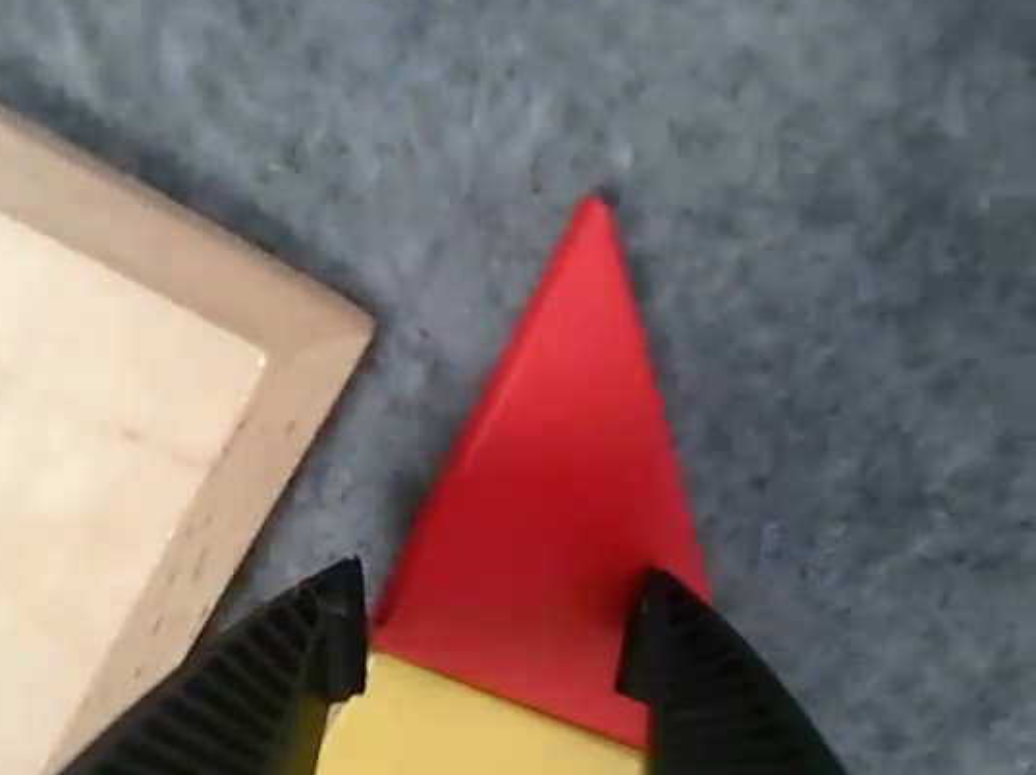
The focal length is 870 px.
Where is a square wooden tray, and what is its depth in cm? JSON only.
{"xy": [68, 388], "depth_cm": 11.1}
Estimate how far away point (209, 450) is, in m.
0.114
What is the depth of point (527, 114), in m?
0.104
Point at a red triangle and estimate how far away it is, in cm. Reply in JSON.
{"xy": [554, 507], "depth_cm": 11.9}
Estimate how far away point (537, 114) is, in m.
0.104
